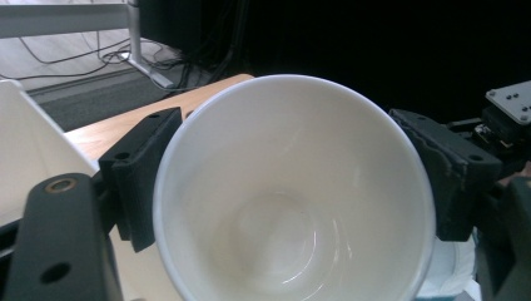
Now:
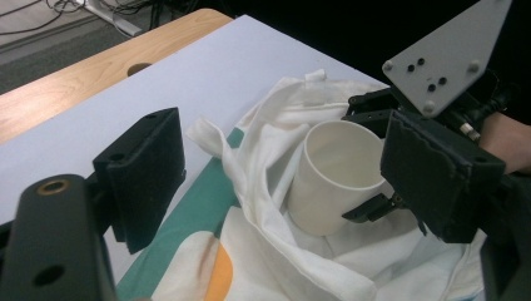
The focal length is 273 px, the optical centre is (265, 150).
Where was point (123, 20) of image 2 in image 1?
[158, 74]
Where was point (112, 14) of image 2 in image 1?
[149, 68]
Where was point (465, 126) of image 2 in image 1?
hidden
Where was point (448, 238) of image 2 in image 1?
on the gripper
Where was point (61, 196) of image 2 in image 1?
on the gripper
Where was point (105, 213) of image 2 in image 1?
on the gripper
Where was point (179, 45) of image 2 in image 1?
hidden
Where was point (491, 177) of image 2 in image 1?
on the gripper
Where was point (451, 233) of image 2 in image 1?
on the gripper
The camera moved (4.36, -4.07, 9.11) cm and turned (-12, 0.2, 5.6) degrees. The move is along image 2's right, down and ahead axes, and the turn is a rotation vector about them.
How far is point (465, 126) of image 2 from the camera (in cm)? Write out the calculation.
In image 1: hidden, so can't triangulate
Depth ≈ 18.5 cm
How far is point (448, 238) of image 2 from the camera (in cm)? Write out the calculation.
In image 1: it moves with the camera, so can't triangulate
Depth ≈ 7.6 cm
